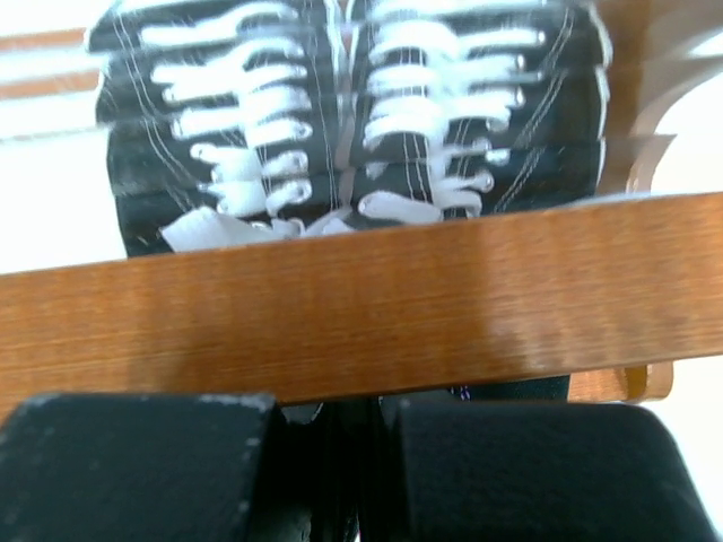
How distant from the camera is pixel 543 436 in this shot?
32mm

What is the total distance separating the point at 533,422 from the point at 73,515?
1.28 inches

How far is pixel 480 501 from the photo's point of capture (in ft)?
0.097

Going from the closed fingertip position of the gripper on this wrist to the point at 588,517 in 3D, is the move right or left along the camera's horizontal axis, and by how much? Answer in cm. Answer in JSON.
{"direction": "right", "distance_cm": 1.8}

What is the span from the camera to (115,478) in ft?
0.100

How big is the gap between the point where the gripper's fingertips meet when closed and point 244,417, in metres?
0.113

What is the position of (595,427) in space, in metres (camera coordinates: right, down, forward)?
(0.017, 0.012, 0.033)

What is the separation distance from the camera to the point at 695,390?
19.9cm

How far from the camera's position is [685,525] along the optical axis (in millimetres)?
29

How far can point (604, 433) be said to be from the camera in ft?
0.107

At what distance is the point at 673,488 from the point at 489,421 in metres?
0.013

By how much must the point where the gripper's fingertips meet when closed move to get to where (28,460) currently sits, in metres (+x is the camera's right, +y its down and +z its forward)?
(-0.021, -0.004, -0.118)

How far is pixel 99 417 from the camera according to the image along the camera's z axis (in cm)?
3.3

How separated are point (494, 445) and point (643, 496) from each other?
1.0cm

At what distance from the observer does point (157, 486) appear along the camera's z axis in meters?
0.030

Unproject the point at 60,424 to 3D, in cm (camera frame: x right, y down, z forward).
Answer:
(-2.3, 1.2, 3.3)

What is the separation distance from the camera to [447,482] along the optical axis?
0.106 ft

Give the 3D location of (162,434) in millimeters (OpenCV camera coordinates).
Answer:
(-15, 12, 32)
